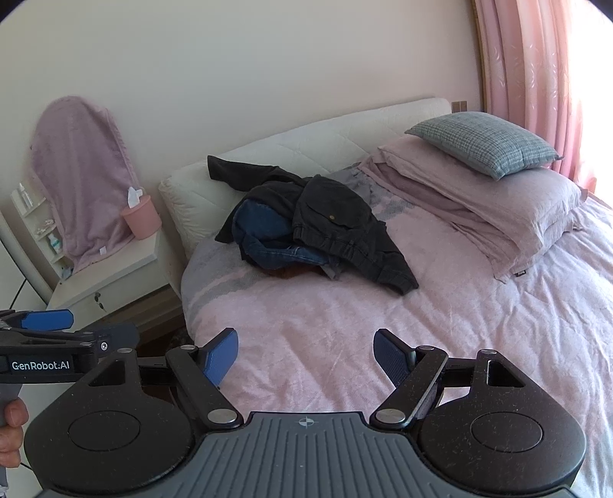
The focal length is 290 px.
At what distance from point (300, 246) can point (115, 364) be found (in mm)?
625

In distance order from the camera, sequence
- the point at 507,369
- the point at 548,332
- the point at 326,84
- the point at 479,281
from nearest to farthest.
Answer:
1. the point at 507,369
2. the point at 548,332
3. the point at 479,281
4. the point at 326,84

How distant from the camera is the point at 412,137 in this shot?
37.46 inches

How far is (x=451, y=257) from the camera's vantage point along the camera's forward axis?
67.6 cm

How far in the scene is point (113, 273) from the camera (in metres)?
0.800

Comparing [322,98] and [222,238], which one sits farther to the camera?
[322,98]

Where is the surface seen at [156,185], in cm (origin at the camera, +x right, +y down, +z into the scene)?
(-62.2, -32.6, 101.8)

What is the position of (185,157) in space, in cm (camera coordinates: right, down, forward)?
(-49.6, -43.3, 101.5)

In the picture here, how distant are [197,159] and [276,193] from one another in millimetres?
542

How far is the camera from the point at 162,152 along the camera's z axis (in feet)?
3.166

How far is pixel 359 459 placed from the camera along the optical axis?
0.148 feet

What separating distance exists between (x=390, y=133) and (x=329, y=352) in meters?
1.010

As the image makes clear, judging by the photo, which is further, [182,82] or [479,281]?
[182,82]

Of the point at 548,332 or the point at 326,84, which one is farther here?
the point at 326,84

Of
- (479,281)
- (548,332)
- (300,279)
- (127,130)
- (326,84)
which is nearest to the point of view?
(548,332)

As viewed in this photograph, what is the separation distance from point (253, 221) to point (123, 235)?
0.670m

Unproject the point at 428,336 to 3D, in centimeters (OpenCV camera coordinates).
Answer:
(24.3, 14.5, 53.2)

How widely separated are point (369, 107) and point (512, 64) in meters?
1.098

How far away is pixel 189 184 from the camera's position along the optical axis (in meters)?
0.937

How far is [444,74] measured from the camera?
4.233 ft

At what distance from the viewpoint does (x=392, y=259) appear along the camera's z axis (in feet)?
2.134

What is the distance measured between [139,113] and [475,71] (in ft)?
6.567

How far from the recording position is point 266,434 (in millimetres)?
52
